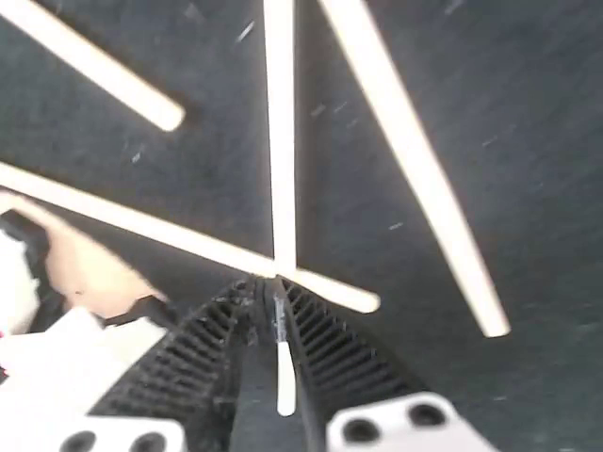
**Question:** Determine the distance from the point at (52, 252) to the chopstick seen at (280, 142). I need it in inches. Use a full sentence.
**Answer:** The real-world distance between the point at (52, 252) and the chopstick seen at (280, 142) is approximately 3.5 in.

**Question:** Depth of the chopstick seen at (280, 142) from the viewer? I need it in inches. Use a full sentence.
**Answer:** The distance from the camera to the chopstick seen at (280, 142) comes out to 4.4 in.

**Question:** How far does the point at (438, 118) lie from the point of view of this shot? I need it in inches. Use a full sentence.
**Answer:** The point at (438, 118) sits 4.1 in from the camera.

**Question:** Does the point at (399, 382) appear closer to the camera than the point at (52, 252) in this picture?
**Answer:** yep

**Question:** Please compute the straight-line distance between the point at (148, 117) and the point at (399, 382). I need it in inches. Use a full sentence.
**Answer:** The straight-line distance between the point at (148, 117) and the point at (399, 382) is 3.5 in.

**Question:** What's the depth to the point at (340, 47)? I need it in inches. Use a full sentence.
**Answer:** Measured from the camera, the point at (340, 47) is 3.9 in away.

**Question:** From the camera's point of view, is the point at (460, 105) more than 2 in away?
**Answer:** yep

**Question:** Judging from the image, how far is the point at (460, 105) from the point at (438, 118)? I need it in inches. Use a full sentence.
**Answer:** A straight line from the point at (460, 105) to the point at (438, 118) would be 0.2 in long.

